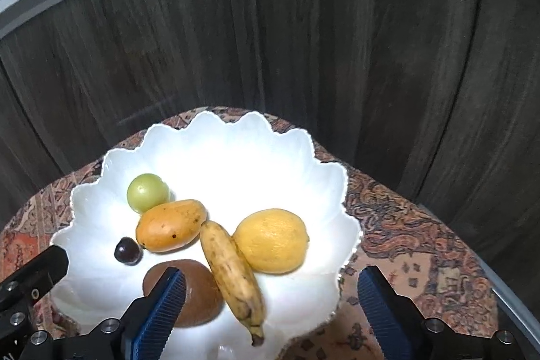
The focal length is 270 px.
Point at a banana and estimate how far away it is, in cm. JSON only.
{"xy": [232, 276], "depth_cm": 19.5}
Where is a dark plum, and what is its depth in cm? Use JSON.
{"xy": [128, 251], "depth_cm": 24.1}
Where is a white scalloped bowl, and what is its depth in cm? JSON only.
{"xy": [223, 152], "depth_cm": 30.5}
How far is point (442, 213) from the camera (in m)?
0.303
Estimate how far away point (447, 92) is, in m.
0.220
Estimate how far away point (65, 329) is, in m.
0.204
